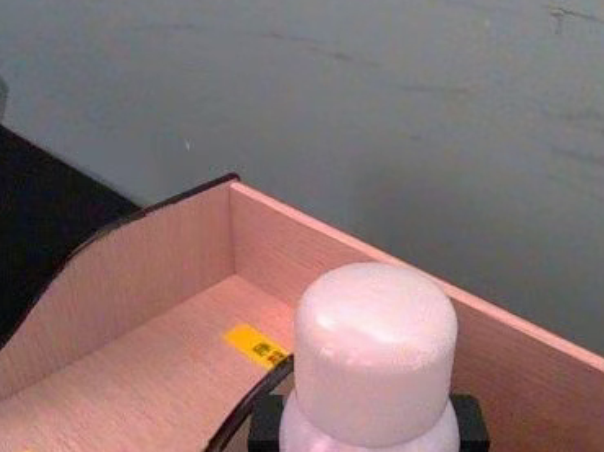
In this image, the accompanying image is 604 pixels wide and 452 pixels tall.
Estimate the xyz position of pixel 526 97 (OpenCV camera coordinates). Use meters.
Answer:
(0.103, -0.059, 0.289)

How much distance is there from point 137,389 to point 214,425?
39 mm

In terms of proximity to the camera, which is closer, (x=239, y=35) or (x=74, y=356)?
(x=74, y=356)

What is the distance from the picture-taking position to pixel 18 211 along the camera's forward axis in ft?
1.886

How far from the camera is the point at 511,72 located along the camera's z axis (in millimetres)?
289

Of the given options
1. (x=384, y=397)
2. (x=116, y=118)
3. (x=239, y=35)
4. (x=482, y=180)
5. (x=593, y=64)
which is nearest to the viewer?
(x=384, y=397)

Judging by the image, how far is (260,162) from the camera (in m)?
0.444

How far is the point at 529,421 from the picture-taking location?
23.3 cm

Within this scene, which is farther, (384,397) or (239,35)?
(239,35)

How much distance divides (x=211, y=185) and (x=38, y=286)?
23.7cm

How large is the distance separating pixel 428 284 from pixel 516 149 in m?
0.189

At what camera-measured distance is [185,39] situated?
0.449 metres

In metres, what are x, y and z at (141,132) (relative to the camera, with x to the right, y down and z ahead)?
(-0.133, -0.077, 0.540)

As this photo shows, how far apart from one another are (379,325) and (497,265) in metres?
0.231

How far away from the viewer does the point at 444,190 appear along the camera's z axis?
0.343 metres

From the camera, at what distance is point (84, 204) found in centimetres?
58.3

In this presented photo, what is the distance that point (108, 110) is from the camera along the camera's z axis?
1.852 feet

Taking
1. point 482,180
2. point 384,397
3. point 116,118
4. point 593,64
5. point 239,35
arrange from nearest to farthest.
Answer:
point 384,397 < point 593,64 < point 482,180 < point 239,35 < point 116,118

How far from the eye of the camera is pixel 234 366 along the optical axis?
28.5 cm

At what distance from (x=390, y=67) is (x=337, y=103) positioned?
0.047 metres

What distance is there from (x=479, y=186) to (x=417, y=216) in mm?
47

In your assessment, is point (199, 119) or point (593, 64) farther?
point (199, 119)

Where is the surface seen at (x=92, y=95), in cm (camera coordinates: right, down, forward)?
(-18.4, -11.5, 57.2)
